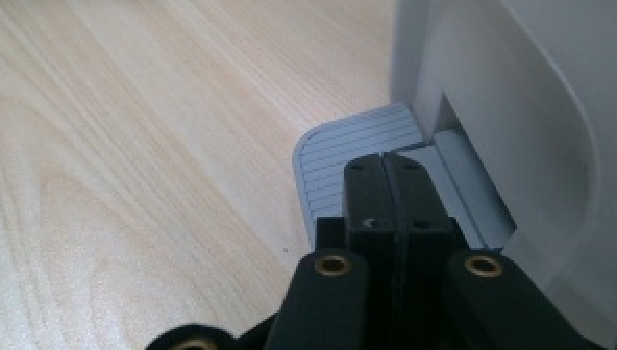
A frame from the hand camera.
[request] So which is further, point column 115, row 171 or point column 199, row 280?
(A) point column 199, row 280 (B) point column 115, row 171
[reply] B
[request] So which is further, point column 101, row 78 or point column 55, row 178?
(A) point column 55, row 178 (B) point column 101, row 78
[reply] B
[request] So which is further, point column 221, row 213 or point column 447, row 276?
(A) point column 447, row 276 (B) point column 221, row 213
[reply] B
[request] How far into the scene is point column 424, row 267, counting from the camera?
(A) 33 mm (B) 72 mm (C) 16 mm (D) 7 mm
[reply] B
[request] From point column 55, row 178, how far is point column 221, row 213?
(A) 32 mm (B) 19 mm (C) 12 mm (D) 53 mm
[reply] D
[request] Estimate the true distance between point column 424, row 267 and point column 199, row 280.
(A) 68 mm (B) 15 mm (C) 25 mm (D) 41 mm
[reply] A
